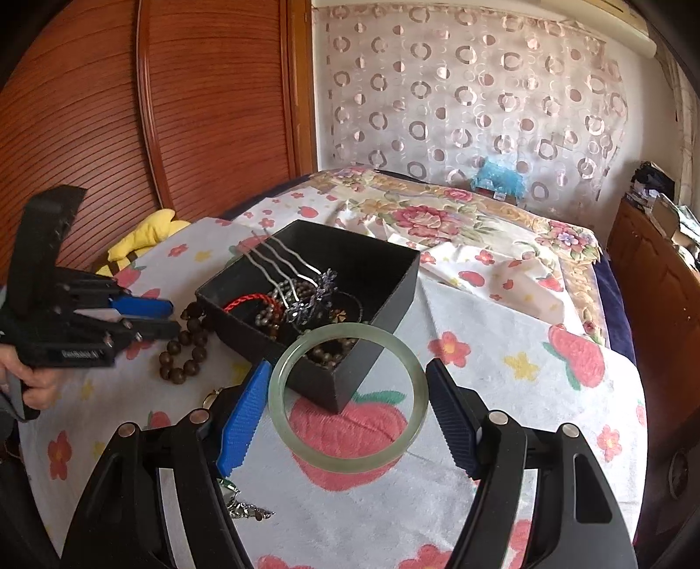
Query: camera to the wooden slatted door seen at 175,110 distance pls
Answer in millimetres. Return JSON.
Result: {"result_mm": 604}
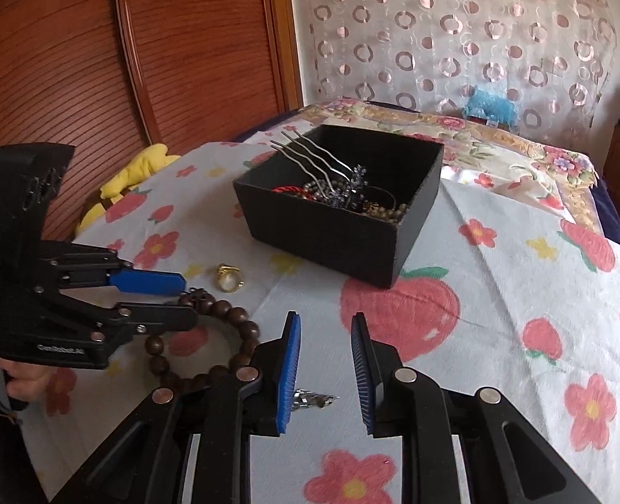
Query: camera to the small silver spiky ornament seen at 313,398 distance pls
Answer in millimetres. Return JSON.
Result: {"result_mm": 135}
